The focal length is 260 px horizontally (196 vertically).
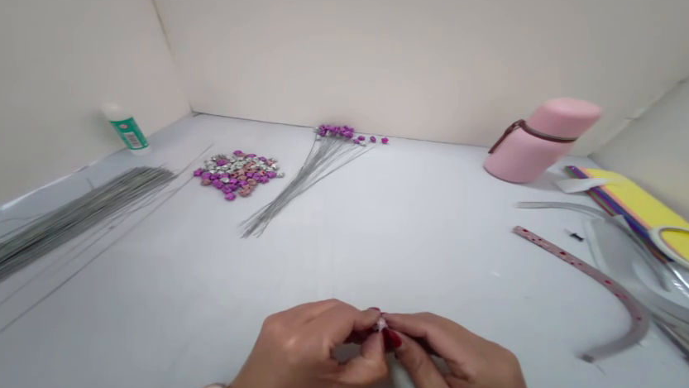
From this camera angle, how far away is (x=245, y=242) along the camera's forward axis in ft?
0.957

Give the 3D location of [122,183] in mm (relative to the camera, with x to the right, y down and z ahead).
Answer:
(-302, -18, 318)

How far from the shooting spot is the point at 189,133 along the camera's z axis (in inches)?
17.17

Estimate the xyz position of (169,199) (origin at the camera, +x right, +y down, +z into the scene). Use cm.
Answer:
(-22.8, 0.9, 31.5)

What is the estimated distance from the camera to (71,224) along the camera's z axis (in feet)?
0.885

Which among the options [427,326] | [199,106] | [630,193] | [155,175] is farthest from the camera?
[199,106]

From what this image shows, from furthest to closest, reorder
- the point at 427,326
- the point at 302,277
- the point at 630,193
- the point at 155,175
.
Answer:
the point at 630,193 > the point at 155,175 > the point at 302,277 > the point at 427,326

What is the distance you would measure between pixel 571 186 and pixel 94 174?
0.725 m

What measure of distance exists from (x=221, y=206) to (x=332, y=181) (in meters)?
0.163

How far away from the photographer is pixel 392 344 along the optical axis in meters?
0.205

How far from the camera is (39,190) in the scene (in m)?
0.292

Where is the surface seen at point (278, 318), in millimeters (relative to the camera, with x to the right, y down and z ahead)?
(-46, 109, 186)

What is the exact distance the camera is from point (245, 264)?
0.273 m

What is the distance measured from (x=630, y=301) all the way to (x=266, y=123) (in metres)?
0.583

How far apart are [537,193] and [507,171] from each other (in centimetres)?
6.0

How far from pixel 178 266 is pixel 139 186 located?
165 millimetres

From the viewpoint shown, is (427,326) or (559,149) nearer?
(427,326)

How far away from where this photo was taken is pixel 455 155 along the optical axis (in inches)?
19.59

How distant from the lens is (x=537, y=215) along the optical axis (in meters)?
0.401

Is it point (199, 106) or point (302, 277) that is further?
point (199, 106)

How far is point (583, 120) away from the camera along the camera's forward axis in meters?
0.358

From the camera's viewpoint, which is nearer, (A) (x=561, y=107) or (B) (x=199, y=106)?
(A) (x=561, y=107)

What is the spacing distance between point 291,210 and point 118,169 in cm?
26.6
